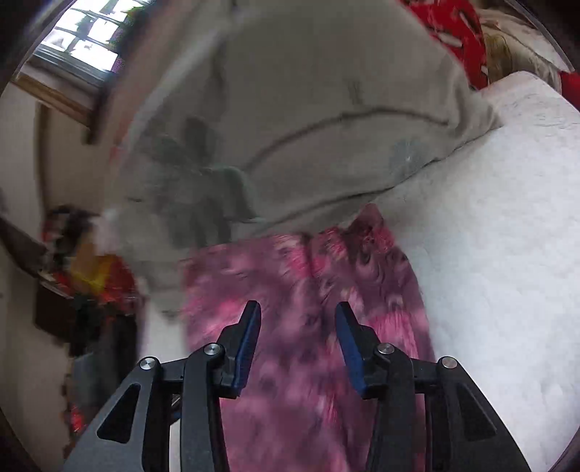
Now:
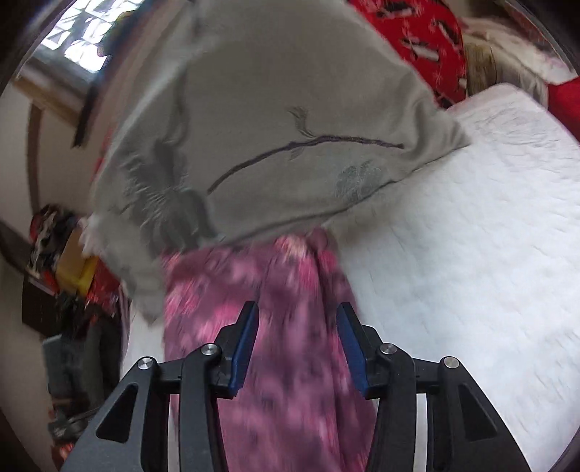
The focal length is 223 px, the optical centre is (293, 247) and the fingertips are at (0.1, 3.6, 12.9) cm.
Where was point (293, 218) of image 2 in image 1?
[341, 196]
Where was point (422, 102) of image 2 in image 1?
[460, 83]
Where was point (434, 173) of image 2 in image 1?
[474, 152]
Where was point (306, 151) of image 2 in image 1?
[358, 123]
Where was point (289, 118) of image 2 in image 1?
[339, 89]
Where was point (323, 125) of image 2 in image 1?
[375, 98]
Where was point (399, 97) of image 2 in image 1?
[441, 76]
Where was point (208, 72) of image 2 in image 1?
[252, 41]
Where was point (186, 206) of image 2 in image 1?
[219, 188]
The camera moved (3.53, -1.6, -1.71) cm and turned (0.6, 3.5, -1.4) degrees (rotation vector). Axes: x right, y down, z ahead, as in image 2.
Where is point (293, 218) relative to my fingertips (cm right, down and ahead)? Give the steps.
In image 1: (341, 196)
Lens distortion: small
With the camera's turn undone = (341, 196) rotated by (-0.6, -3.5, 1.4) degrees = (328, 200)
Shift in x = 328 - 293 = 35 px
Pixels from centre = 328 - 293 = 35 px
Depth = (focal length × move right - pixels from centre × move ahead) / shift = (223 × 3.53 - 35 × (-1.71)) / 35 = (787.19 - (-59.85)) / 35 = 847.04 / 35 = 24.2 cm
Right of the camera = (x - centre x) × depth / focal length = (293 - 293) × 24.2 / 223 = 0.0 cm
Down from the camera = (y - centre y) × depth / focal length = (218 - 247) × 24.2 / 223 = -3.1 cm
Offset = (right, down, depth) - fingertips = (0.0, -3.1, 24.2) - (0.1, 3.6, 12.9) = (-0.1, -6.7, 11.3) cm
Would closing now pinch that exact spot? no
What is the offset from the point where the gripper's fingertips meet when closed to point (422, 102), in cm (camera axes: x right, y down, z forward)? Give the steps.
In image 1: (460, 83)
Lens distortion: too large to triangulate
Depth ≈ 15.6 cm
Right of the camera ≈ 12.6 cm
Down from the camera ≈ -14.2 cm
Offset = (right, down, depth) - fingertips = (12.6, -14.2, 15.6) - (0.1, 3.6, 12.9) = (12.5, -17.8, 2.7) cm
Would closing now pinch that exact spot? no
